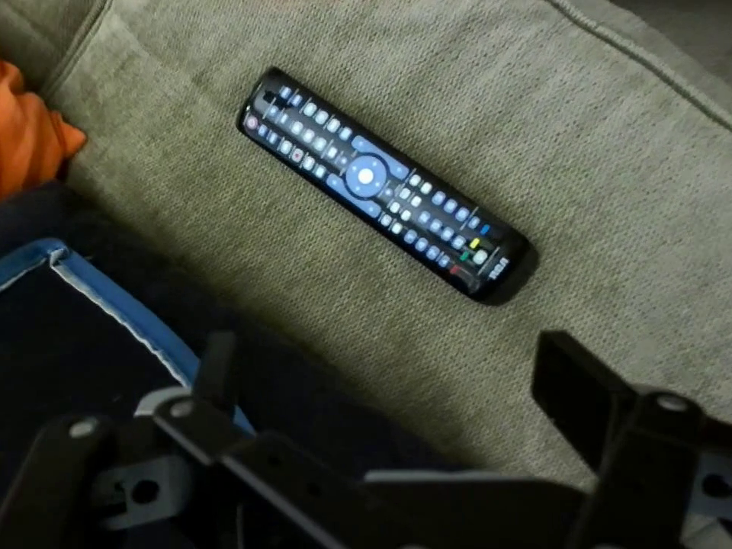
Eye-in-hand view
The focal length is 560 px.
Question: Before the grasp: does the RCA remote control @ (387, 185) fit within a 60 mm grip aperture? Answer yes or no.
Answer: Yes

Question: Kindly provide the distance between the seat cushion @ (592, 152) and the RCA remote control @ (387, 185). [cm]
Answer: 11.7 cm

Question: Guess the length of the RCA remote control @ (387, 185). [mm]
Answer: 191 mm

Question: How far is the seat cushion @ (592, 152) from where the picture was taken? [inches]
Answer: 12.6 in

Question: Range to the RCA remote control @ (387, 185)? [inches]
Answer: 13.0 in

